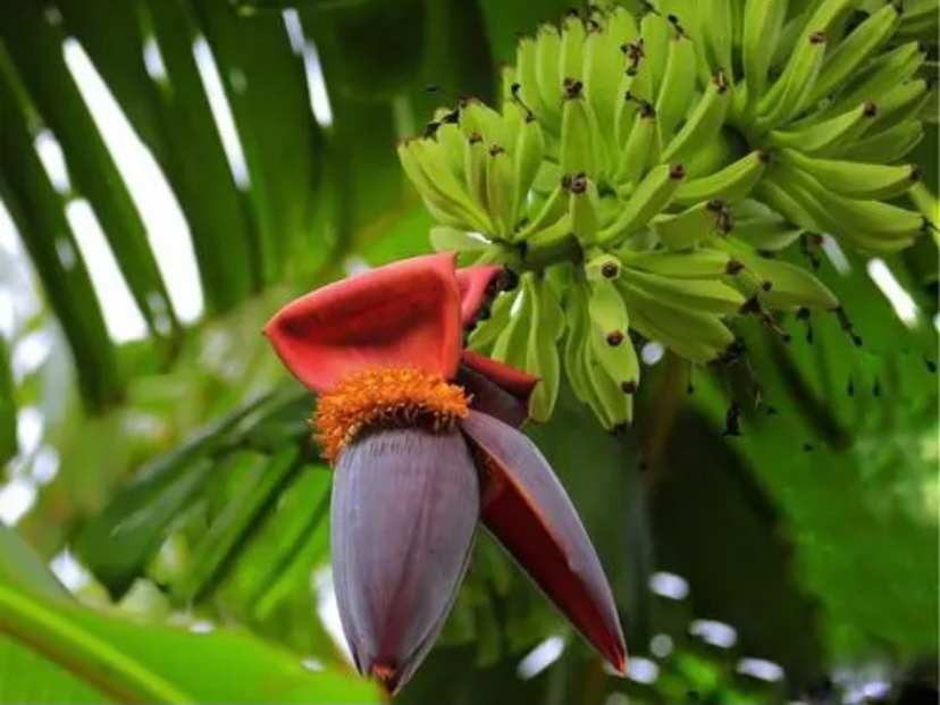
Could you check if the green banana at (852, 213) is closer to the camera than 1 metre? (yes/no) no
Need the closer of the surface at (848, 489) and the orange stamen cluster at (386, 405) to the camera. the orange stamen cluster at (386, 405)
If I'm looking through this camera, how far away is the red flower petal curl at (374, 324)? 1.48 metres
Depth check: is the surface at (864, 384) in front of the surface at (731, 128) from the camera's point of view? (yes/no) no
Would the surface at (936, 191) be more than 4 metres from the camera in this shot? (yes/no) no
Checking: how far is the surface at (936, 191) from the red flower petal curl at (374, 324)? 0.83 metres
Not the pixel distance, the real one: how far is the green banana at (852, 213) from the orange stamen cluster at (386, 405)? 0.51 metres
